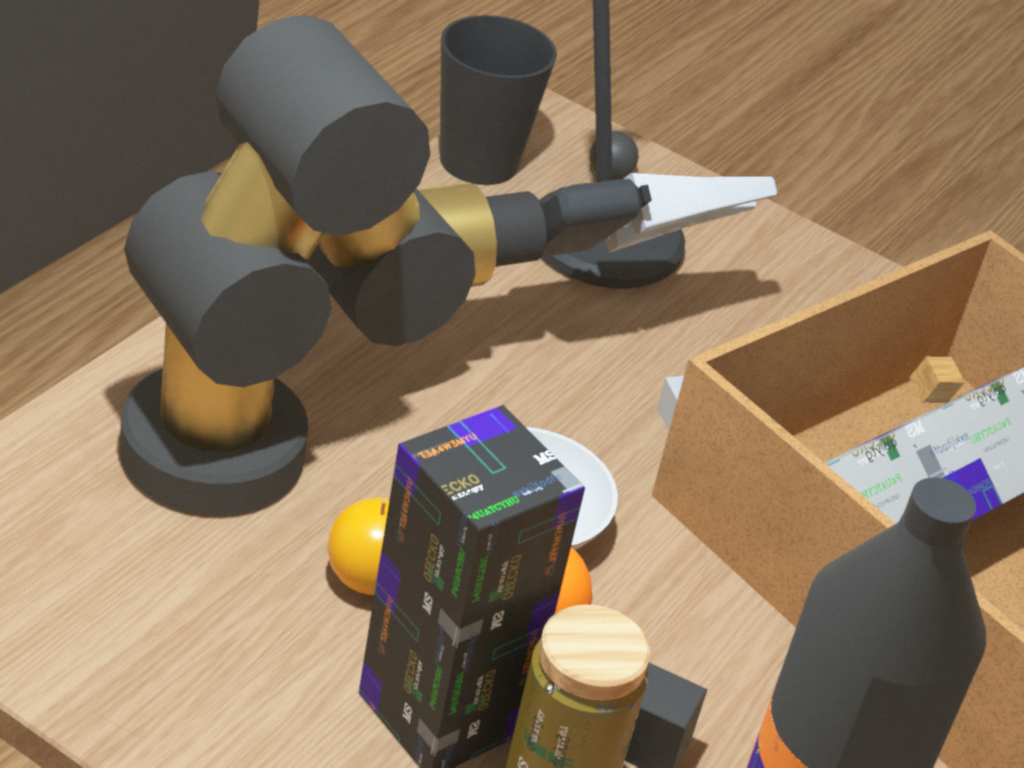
- How far away does the bottle at (882,647) sit from the point where this was shot? (in feet) No need to be exact.
- From where the picture was taken, the bottle at (882,647) is about 3 ft away.
- Would you say the spot at pixel (73,311) or the box at (466,584) is farther from the camera?
- Of the pair the spot at pixel (73,311) and the box at (466,584), the one farther out is the spot at pixel (73,311).
- Estimate depth: the block at (937,379). (in feet) No need to be exact.
- The camera is separated from the block at (937,379) by 5 ft.
- I'd like to know the distance between the spot at pixel (73,311) and the block at (937,379). (in feet) No need to be exact.
- Measured point to point, the spot at pixel (73,311) and the block at (937,379) are 5 ft apart.
- quick q: the spot at pixel (99,718) under 5 ft from the cam?
- yes
